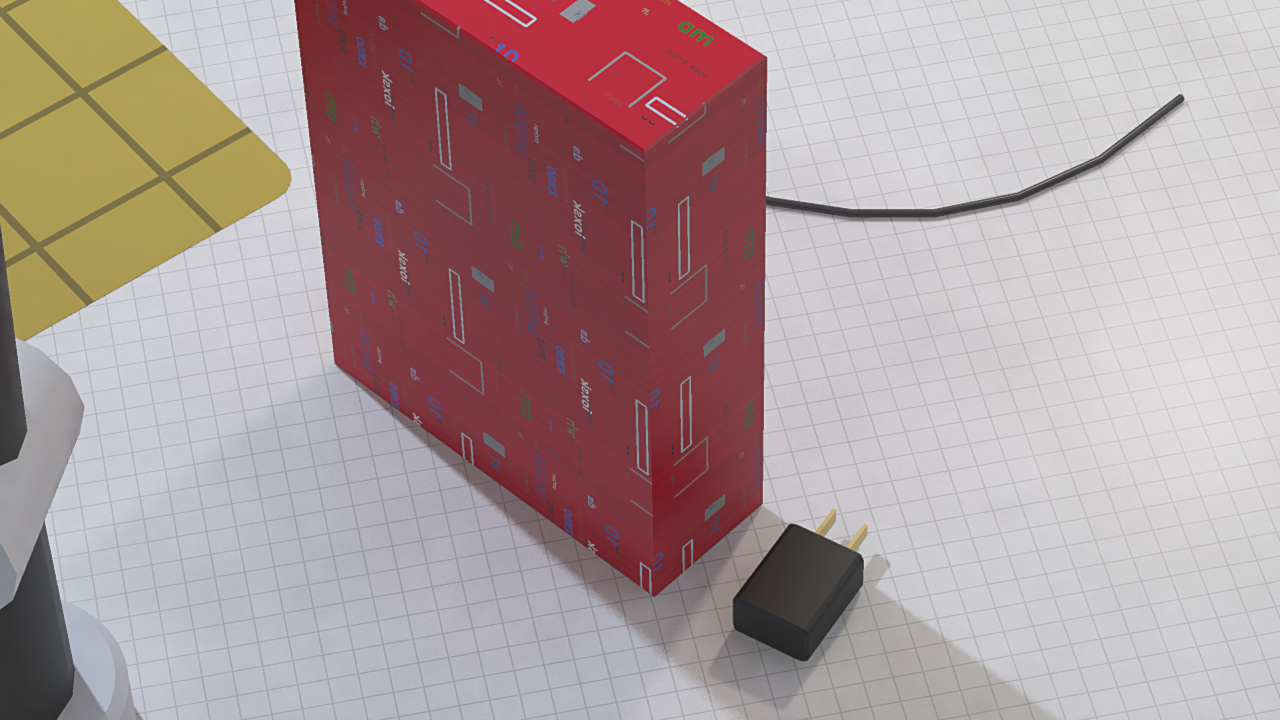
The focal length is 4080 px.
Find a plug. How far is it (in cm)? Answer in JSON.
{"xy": [800, 589], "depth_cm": 140.6}
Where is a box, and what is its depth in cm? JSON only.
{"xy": [554, 251], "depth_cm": 133.4}
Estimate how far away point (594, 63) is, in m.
1.283
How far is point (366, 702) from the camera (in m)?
1.401
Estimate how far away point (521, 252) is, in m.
1.351
